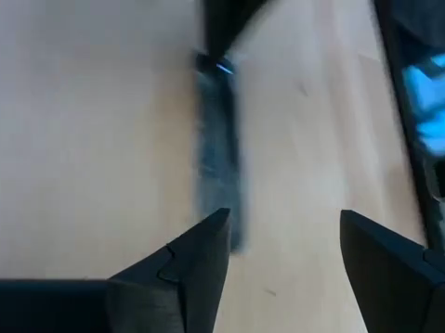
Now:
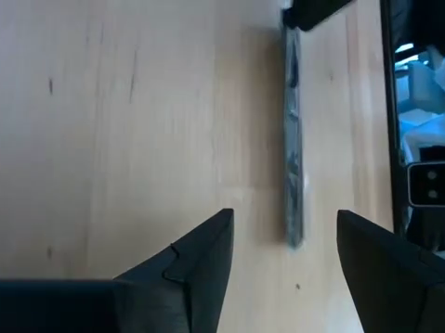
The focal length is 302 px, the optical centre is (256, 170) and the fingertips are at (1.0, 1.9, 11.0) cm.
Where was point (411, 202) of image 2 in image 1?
[434, 196]
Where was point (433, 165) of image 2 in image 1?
out of view
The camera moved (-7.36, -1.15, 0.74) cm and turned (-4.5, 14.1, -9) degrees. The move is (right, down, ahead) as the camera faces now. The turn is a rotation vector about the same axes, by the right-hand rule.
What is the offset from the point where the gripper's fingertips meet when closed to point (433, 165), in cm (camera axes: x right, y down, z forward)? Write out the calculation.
In image 1: out of view, so can't triangulate
Depth ≈ 29.9 cm
Right of the camera ≈ 17.7 cm
Down from the camera ≈ -0.5 cm
From the fingertips = (right, down, depth) − fingertips = (17.7, -0.5, 29.9) − (1.0, 1.9, 11.0) = (16.7, -2.4, 18.9) cm
Would the fingertips close on that exact spot? no
